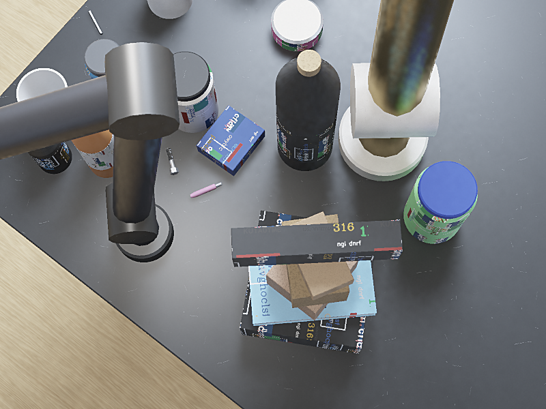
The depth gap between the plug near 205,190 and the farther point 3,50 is three feet.
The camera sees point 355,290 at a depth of four feet.
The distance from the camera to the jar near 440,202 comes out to four feet.
